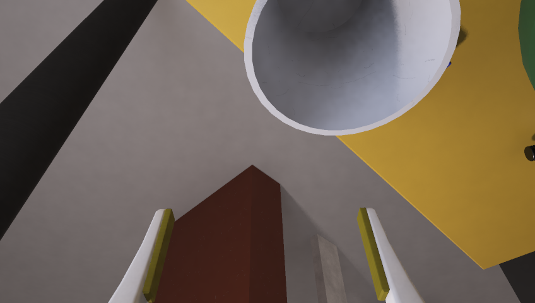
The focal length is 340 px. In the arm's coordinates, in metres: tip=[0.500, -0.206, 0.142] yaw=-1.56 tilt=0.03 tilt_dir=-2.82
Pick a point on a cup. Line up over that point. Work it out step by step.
Cup: pixel (347, 59)
Where the gripper would land: (263, 44)
Offset right in the image ≈ 0.044 m
Offset up in the image ≈ 0.008 m (measured parallel to the ground, though from here the point appears below the landing spot)
Image right, in the arm's axes = (cos(yaw), sin(yaw)) = (cos(-1.56), sin(-1.56)) = (0.011, -1.000)
Image up, in the arm's axes = (-sin(yaw), cos(yaw)) = (1.000, 0.011)
Move = offset right × image right + offset up × image up = 0.044 × (0.011, -1.000) + 0.008 × (1.000, 0.011) = (0.008, -0.044) m
New position = tip + move = (0.500, -0.206) + (0.008, -0.044) = (0.508, -0.250) m
Distance to move = √(0.008² + (-0.044)²) = 0.045 m
Lined up before the move (within 0.02 m)? 0.045 ≥ 0.02, so no
